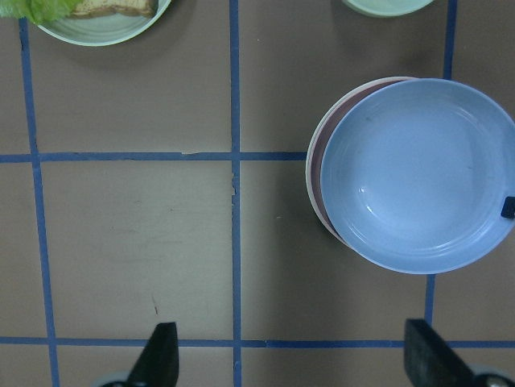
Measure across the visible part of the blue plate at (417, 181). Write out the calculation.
Physical size ~ 19.9 cm
Edges: (418, 79), (418, 272)
Size in the image = 272 - 79 = 193 px
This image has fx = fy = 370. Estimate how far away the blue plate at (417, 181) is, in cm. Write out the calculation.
Distance from the camera = focal length * physical size / size in the image = 370 * 19.9 / 193 = 38.2 cm
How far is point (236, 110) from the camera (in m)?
0.438
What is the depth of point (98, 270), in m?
0.471
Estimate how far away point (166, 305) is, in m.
0.477
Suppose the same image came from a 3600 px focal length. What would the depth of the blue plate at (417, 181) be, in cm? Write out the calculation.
Distance from the camera = focal length * physical size / size in the image = 3600 * 19.9 / 193 = 371.2 cm
